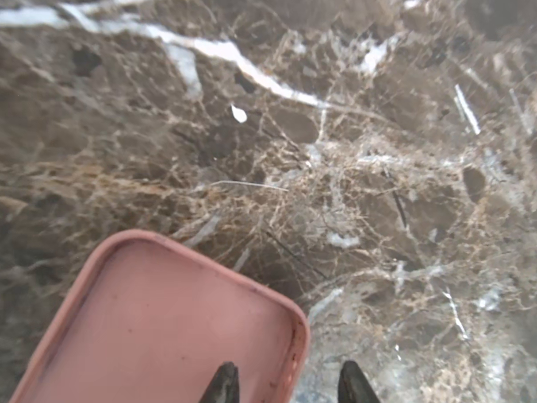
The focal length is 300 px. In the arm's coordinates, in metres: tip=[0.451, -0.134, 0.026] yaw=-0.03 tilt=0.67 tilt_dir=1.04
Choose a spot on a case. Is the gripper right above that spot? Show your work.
Case: pixel (151, 337)
Spot straight below the gripper: (271, 368)
Offset right in the picture: about -0.040 m
Offset up in the picture: about 0.014 m
Picture right, in the arm's axes = (cos(yaw), sin(yaw)) = (cos(-0.03), sin(-0.03)) = (1.000, -0.030)
Picture up, in the arm's axes = (-sin(yaw), cos(yaw)) = (0.030, 1.000)
Move = offset right * picture right + offset up * picture up = -0.040 * (1.000, -0.030) + 0.014 * (0.030, 1.000) = (-0.040, 0.015) m
New position = tip + move = (0.451, -0.134) + (-0.040, 0.015) = (0.411, -0.119) m
Length of the move = sqrt((-0.040)^2 + 0.015^2) = 0.043 m
Lined up (within 0.02 m)? 0.043 >= 0.02, so no
